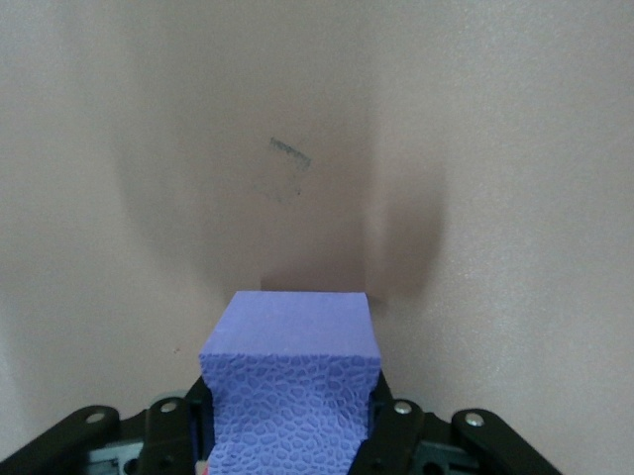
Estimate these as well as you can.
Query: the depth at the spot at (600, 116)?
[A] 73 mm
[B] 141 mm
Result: B
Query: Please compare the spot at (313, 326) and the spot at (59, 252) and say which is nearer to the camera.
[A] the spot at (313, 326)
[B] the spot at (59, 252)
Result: A
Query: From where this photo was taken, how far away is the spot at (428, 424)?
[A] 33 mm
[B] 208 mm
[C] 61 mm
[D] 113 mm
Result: D
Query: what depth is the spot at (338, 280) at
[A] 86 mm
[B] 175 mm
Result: B
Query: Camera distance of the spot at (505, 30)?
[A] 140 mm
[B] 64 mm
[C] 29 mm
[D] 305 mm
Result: A
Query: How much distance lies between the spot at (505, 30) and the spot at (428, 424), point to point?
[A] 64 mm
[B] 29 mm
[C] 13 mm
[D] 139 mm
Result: D
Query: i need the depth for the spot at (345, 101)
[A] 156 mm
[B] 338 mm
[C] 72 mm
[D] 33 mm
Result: A
